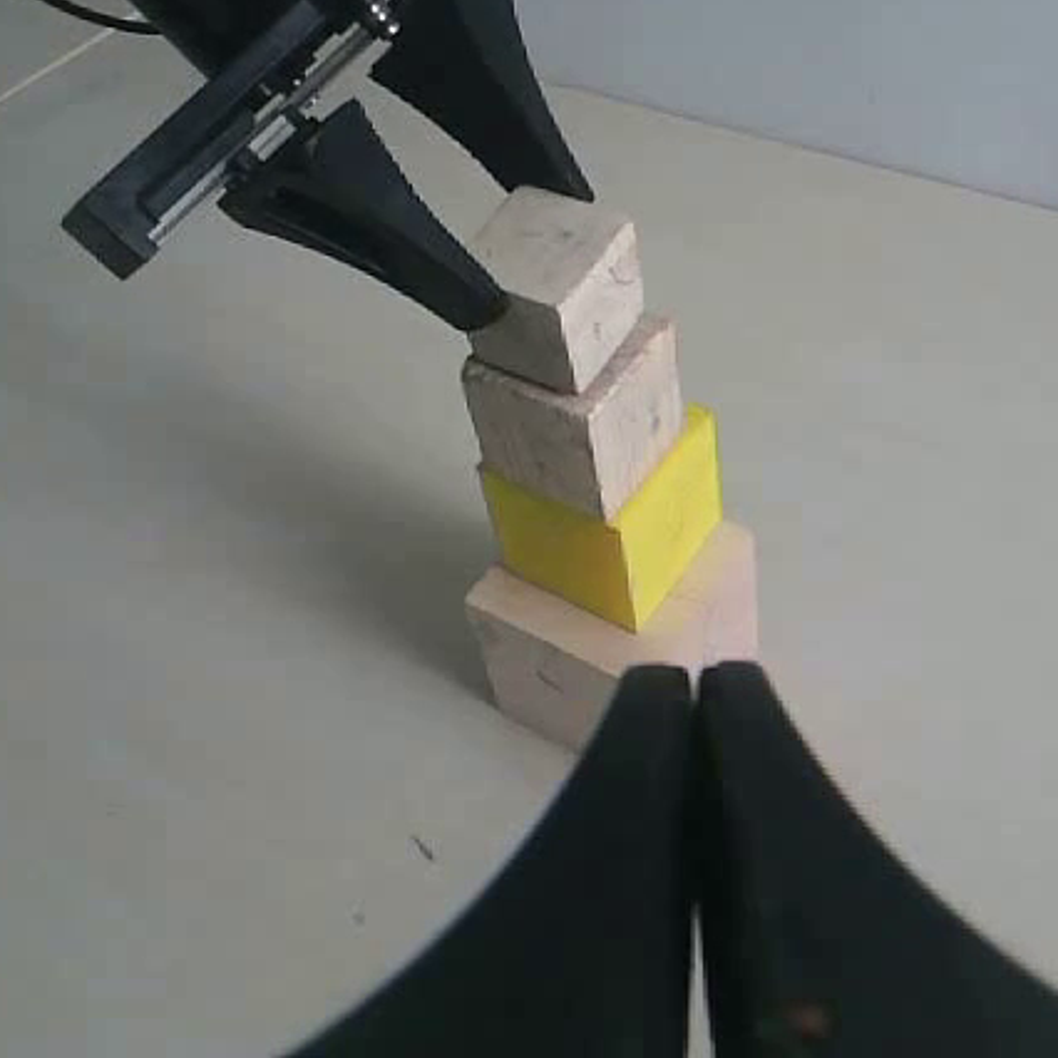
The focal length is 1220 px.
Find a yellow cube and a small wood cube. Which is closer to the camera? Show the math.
Yellow cube: pixel (619, 567), depth: about 41.2 cm
Small wood cube: pixel (565, 257), depth: about 34.9 cm
Depths: 34.9 < 41.2
Closer to the camera: small wood cube
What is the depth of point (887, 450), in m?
0.60
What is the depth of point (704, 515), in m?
0.45
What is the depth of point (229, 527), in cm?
60.6
